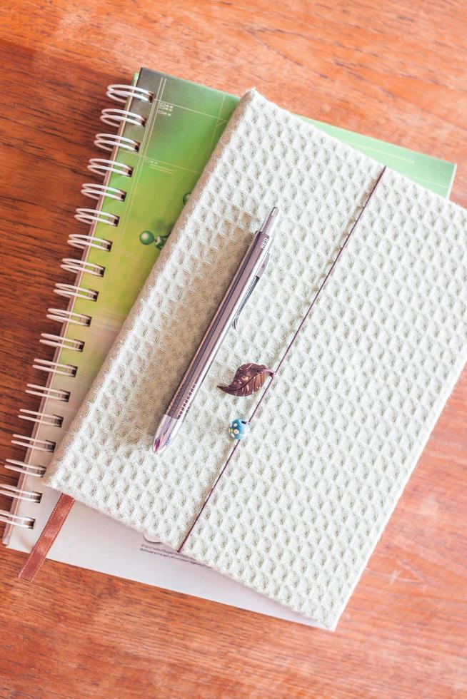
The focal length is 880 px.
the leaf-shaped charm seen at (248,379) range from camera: 45.7 cm
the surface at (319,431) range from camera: 47.4 cm
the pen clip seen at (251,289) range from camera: 46.3 cm
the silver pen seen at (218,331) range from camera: 45.4 cm
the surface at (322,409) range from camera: 47.5 cm
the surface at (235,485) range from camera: 46.5 cm
